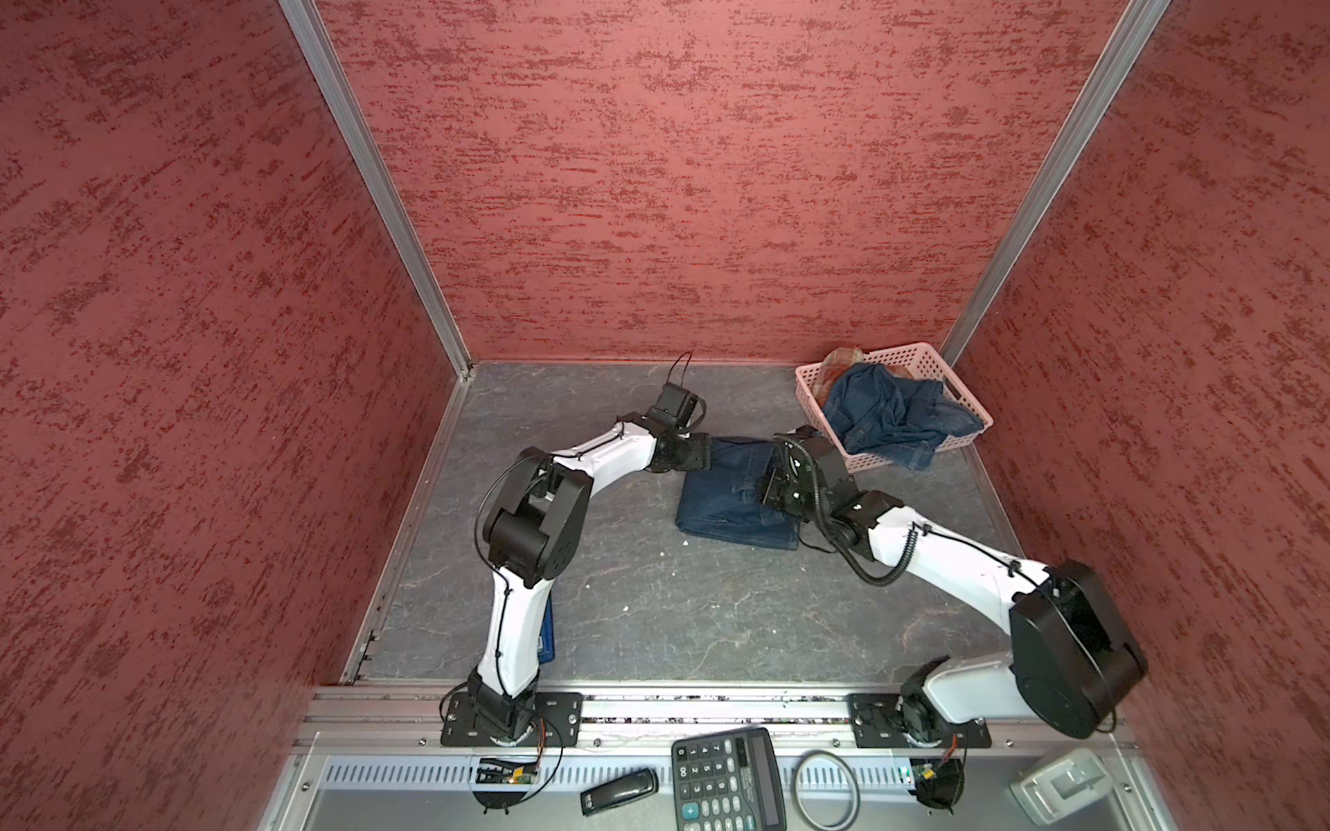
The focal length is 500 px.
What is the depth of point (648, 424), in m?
0.752
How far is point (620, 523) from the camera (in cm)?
96.6
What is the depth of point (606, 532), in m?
0.958
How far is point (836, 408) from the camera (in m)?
1.065
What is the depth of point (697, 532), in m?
0.939
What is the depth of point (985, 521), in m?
0.982
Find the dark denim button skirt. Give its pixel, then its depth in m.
(721, 498), 0.909 m
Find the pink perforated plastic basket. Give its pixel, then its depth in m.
(918, 361), 1.211 m
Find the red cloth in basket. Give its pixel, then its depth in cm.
(840, 357), 111.0 cm
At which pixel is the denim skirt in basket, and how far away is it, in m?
(873, 409), 1.040 m
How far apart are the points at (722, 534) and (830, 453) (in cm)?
33.7
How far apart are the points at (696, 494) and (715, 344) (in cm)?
41.6
